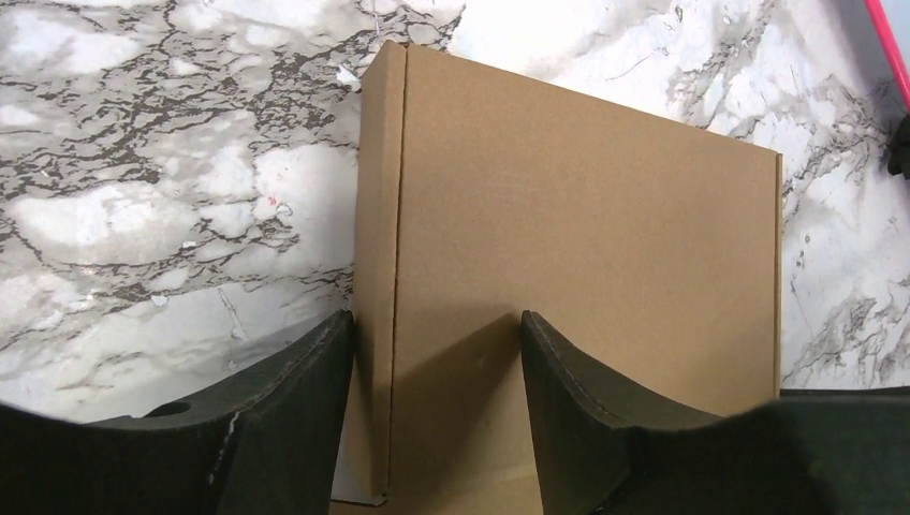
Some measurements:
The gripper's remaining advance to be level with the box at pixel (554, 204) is 3 cm.
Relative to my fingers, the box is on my right.
